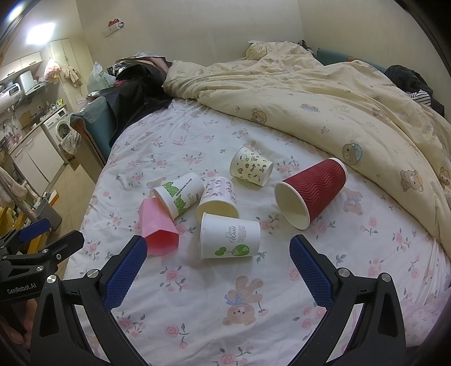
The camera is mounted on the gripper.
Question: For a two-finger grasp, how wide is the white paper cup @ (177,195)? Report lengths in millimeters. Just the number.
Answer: 55

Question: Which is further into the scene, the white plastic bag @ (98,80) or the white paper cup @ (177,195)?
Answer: white plastic bag

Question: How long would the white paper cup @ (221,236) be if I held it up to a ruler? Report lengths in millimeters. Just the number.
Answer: 80

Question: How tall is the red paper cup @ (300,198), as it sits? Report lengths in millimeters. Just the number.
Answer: 79

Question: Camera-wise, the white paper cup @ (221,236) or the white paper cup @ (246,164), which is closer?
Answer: white paper cup @ (221,236)

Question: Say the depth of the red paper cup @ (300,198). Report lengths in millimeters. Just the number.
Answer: 216

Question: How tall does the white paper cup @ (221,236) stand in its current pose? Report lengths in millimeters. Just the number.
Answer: 67

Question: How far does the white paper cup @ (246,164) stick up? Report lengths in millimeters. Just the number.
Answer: 57

